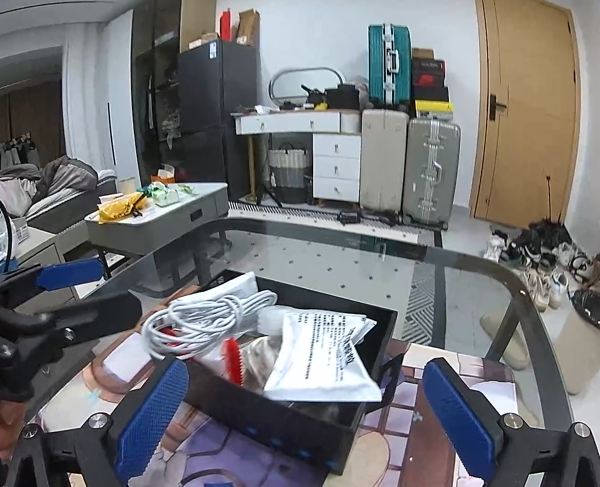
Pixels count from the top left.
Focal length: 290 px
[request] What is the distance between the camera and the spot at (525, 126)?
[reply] 1.593 m
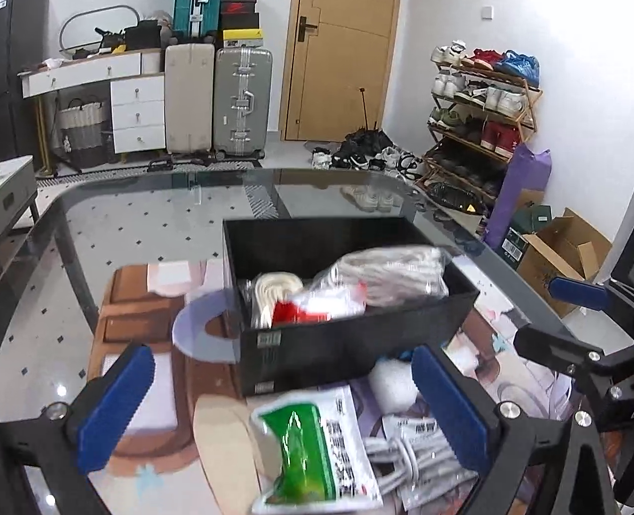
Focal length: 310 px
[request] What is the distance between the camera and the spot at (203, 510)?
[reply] 0.121 m
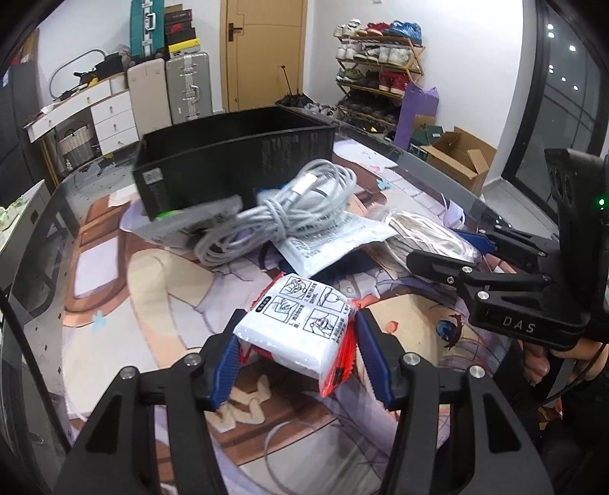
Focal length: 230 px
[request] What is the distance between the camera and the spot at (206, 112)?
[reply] 1.523 m
